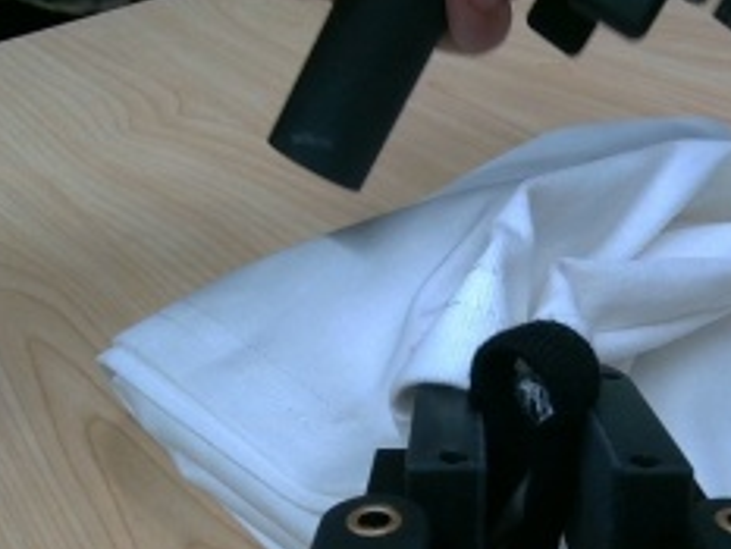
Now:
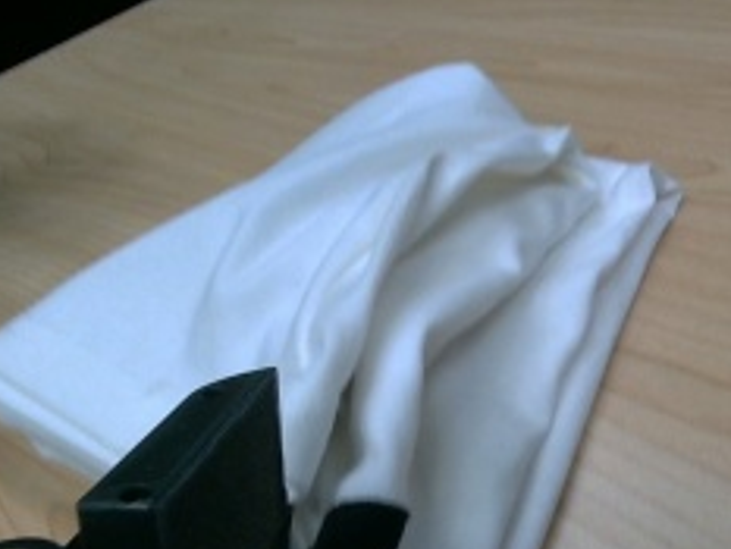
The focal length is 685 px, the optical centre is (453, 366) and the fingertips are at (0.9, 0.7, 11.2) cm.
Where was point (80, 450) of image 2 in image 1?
[248, 475]
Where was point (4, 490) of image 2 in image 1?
[128, 504]
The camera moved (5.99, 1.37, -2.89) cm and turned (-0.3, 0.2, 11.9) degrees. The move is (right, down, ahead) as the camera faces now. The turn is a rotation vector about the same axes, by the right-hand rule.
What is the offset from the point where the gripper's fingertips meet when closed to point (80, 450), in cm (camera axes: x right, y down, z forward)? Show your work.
Same point in image 1: (248, 475)
Lens distortion: small
With the camera's turn undone = (248, 475) rotated by (0.3, -0.2, -11.9) degrees = (272, 512)
Parallax in x = 272 − 80 = 192 px
Pixels from centre = 272 − 453 = -181 px
Depth = (focal length × move right − pixels from centre × move ahead) / parallax = (685 × 5.99 − (-181) × (-2.89)) / 192 = (4103.15 − 523.09) / 192 = 3580.06 / 192 = 18.6 cm
Right of the camera = (x − centre x) × depth / focal length = (80 − 453) × 18.6 / 685 = -10.1 cm
Down from the camera = (y − centre y) × depth / focal length = (450 − 366) × 18.6 / 685 = 2.3 cm
Offset = (right, down, depth) − fingertips = (-10.1, 2.3, 18.6) − (0.9, 0.7, 11.2) = (-11.0, 1.6, 7.4) cm
Between the fingers? no
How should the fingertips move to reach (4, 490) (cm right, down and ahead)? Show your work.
Same point in image 1: (128, 504)
Lens distortion: small
With the camera's turn undone = (128, 504) rotated by (0.3, -0.2, -11.9) degrees = (161, 565)
Parallax in x = 161 − 4 = 157 px
Pixels from centre = 161 − 453 = -292 px
Depth = (focal length × move right − pixels from centre × move ahead) / parallax = (685 × 5.99 − (-292) × (-2.89)) / 157 = (4103.15 − 843.88) / 157 = 3259.27 / 157 = 20.8 cm
Right of the camera ≈ -13.8 cm
Down from the camera ≈ 3.8 cm
Offset = (right, down, depth) − fingertips = (-13.8, 3.8, 20.8) − (0.9, 0.7, 11.2) = (-14.7, 3.1, 9.6) cm
Between the fingers? no
